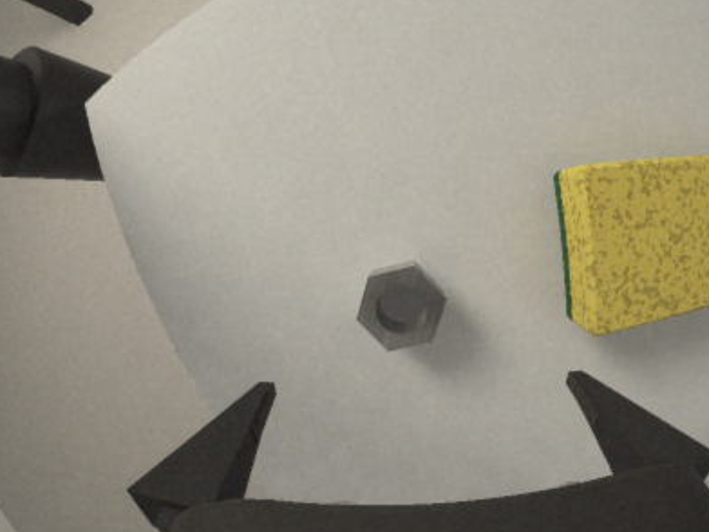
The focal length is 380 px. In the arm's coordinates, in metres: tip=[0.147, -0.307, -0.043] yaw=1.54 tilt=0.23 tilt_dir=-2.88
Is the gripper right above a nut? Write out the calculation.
Nut: pixel (393, 328)
Where the gripper would land: (423, 338)
Offset right in the picture: about -0.012 m
Offset up in the picture: about 0.003 m
Picture right, in the arm's axes = (cos(yaw), sin(yaw)) = (cos(1.54), sin(1.54)) = (0.031, 1.000)
Picture up, in the arm's axes = (-sin(yaw), cos(yaw)) = (-1.000, 0.031)
Move = offset right * picture right + offset up * picture up = -0.012 * (0.031, 1.000) + 0.003 * (-1.000, 0.031) = (-0.003, -0.012) m
Target = tip + move = (0.147, -0.307) + (-0.003, -0.012) = (0.144, -0.319) m
Length of the move = sqrt((-0.003)^2 + (-0.012)^2) = 0.012 m
Lined up (within 0.02 m)? 0.012 < 0.02, so yes
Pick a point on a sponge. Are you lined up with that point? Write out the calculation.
Sponge: pixel (655, 237)
Where the gripper would land: (423, 338)
Offset right in the picture: about 0.095 m
Offset up in the picture: about 0.041 m
Picture right, in the arm's axes = (cos(yaw), sin(yaw)) = (cos(1.54), sin(1.54)) = (0.031, 1.000)
Picture up, in the arm's axes = (-sin(yaw), cos(yaw)) = (-1.000, 0.031)
Move = offset right * picture right + offset up * picture up = 0.095 * (0.031, 1.000) + 0.041 * (-1.000, 0.031) = (-0.038, 0.096) m
Target = tip + move = (0.147, -0.307) + (-0.038, 0.096) = (0.109, -0.211) m
Length of the move = sqrt((-0.038)^2 + 0.096^2) = 0.103 m
Lined up (within 0.02 m)? 0.103 >= 0.02, so no
